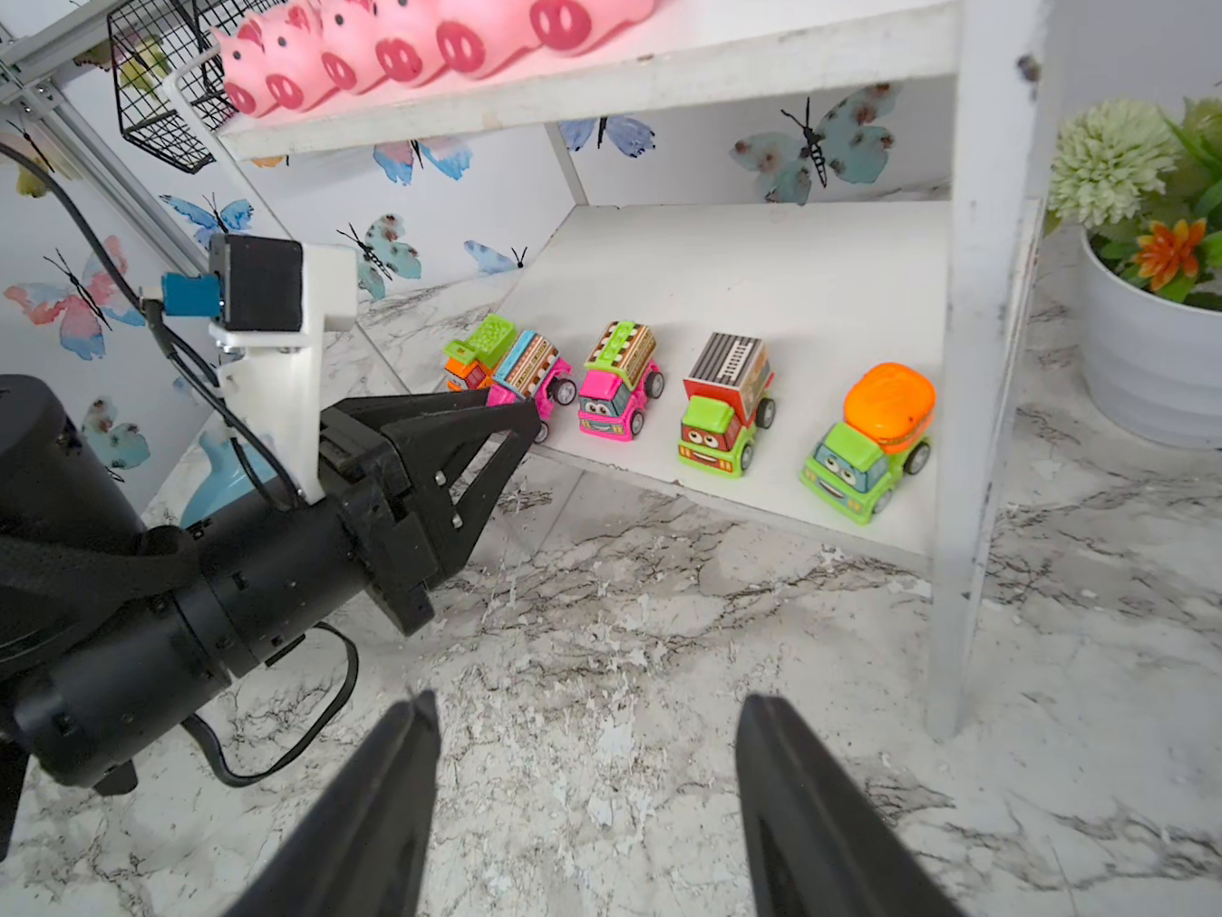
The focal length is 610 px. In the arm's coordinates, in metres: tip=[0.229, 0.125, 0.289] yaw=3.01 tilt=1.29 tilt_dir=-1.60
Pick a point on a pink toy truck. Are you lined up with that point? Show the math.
Pink toy truck: at (623, 378)
Going straight down, the gripper lands: below the image
Error right in the image ≈ -0.011 m
Error up in the image ≈ 0.179 m
Image right, in the arm's axes = (cos(yaw), sin(yaw)) = (cos(3.01), sin(3.01)) = (-0.991, 0.131)
Image up, in the arm's axes = (-sin(yaw), cos(yaw)) = (-0.131, -0.991)
Move = error right · image right + error up · image up = -0.011 · (-0.991, 0.131) + 0.179 · (-0.131, -0.991) = (-0.013, -0.179) m
Goal = tip + move = (0.229, 0.125) + (-0.013, -0.179) = (0.216, -0.054) m
Distance to move = √((-0.013)² + (-0.179)²) = 0.179 m
Lined up (within 0.02 m)? 0.179 ≥ 0.02, so no
